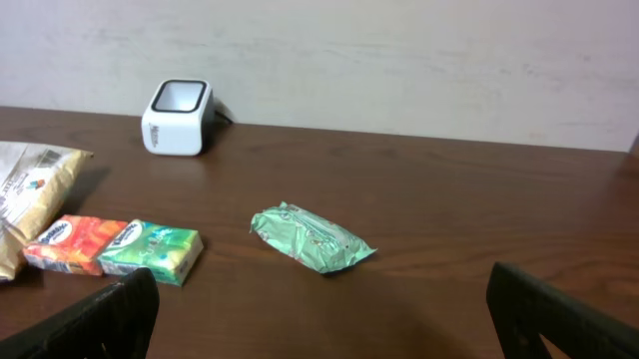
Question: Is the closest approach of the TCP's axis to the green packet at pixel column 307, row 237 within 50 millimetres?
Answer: no

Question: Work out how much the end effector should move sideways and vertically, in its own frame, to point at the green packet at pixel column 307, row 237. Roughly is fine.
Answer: left: 1 centimetre, down: 11 centimetres

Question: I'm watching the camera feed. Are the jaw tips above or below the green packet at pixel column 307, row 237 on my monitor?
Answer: below

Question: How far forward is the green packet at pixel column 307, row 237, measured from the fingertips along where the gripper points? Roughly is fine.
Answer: 18 centimetres

